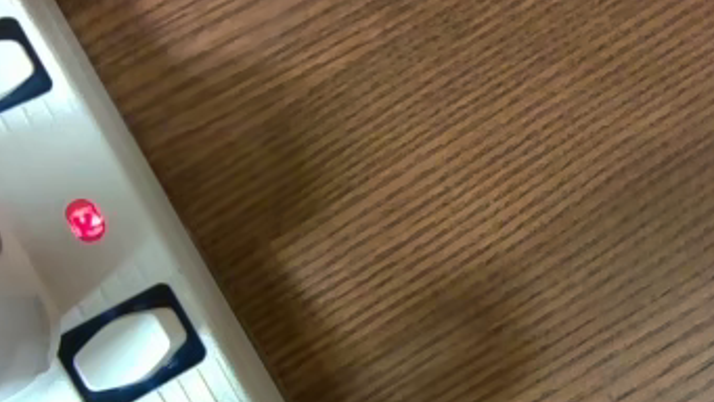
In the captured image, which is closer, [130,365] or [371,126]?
[130,365]

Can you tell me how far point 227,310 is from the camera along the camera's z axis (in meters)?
0.134

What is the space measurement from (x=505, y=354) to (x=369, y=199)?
41mm

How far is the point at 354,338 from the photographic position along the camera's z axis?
0.445ft

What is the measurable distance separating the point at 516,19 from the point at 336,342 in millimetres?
74

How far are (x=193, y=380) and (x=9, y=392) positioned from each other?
28 mm

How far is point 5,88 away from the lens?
0.406ft

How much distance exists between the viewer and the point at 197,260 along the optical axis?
0.135 metres

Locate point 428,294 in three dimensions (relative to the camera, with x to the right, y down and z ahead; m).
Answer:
(0.014, 0.019, 0.135)

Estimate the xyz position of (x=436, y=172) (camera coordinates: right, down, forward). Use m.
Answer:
(0.016, -0.006, 0.136)

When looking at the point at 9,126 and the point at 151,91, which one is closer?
the point at 9,126

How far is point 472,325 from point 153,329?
59 mm

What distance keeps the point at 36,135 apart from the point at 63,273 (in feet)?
0.080

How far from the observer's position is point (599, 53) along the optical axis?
0.134 meters

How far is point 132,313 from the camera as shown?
0.119m

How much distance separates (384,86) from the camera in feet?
0.453

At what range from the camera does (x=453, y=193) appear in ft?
0.444

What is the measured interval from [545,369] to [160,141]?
9.0 centimetres

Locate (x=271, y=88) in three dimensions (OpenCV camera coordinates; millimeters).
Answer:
(-17, -22, 141)

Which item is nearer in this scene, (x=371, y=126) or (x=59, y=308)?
(x=59, y=308)

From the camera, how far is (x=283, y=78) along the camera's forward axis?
5.53 inches
